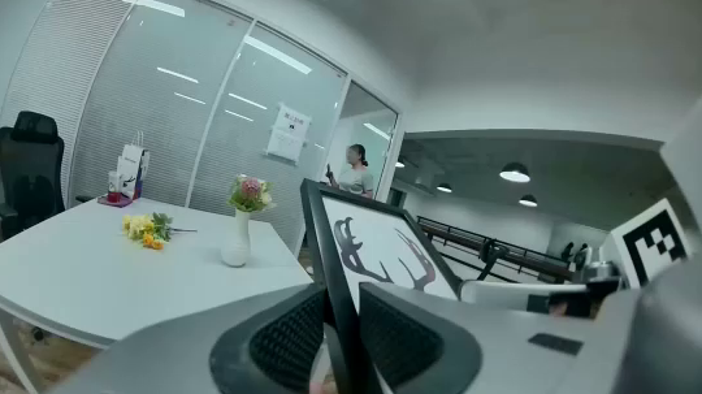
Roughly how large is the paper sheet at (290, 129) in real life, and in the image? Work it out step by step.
Real size ~ 46.0 cm
Edges: (281, 157), (296, 112)
Size in the image = sqrt((296 - 281)**2 + (157 - 112)**2) = 47 px
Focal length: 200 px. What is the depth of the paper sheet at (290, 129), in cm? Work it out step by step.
Distance = focal length * real size / size in the image = 200 * 46.0 / 47 = 195.7 cm
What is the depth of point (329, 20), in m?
1.866
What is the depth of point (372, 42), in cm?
221.4
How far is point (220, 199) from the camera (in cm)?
157.4
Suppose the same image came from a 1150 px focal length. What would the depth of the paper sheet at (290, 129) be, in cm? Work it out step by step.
Distance = focal length * real size / size in the image = 1150 * 46.0 / 47 = 1125.5 cm
